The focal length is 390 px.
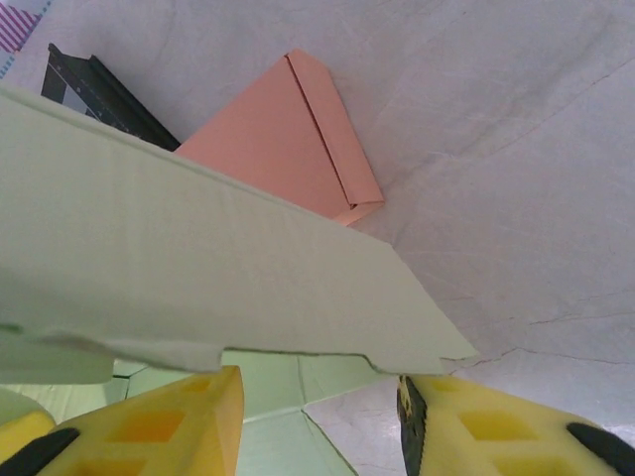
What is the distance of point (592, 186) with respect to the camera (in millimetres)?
193

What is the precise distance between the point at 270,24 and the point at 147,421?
285mm

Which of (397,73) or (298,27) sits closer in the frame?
(397,73)

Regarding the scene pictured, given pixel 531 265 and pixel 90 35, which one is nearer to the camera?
pixel 531 265

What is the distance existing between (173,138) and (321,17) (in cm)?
17.1

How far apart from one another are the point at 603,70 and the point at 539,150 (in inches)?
1.71

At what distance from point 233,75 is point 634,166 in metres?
0.27

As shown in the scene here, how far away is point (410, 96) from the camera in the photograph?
9.27 inches

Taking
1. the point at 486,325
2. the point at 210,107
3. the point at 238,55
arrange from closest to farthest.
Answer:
the point at 486,325
the point at 238,55
the point at 210,107

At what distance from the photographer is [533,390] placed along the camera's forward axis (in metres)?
0.22

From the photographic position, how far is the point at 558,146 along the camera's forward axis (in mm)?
198

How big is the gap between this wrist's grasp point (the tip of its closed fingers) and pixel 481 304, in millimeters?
168

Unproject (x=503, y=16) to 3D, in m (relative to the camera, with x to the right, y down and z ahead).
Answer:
(0.101, -0.118, 0.204)

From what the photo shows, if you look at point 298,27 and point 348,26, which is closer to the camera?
point 348,26

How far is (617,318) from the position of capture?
19.4cm

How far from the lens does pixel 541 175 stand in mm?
204

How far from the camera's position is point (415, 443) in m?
0.08

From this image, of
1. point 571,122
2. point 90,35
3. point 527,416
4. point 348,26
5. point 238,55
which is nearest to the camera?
point 527,416

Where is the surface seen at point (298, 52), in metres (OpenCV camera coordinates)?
(-0.009, -0.110, 0.228)

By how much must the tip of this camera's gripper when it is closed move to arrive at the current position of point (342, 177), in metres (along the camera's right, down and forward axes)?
(0.015, -0.070, 0.128)

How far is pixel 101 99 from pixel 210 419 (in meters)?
0.36

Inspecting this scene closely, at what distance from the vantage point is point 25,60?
1.599ft

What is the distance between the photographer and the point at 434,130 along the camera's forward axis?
231mm

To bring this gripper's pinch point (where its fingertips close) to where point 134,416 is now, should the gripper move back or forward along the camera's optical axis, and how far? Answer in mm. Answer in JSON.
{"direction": "back", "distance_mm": 23}

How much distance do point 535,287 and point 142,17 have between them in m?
0.39

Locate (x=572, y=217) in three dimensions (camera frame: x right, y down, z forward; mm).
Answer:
(134, -11, 199)

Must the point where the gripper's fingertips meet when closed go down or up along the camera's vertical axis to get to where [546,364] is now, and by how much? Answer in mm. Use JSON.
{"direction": "down", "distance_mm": 34}
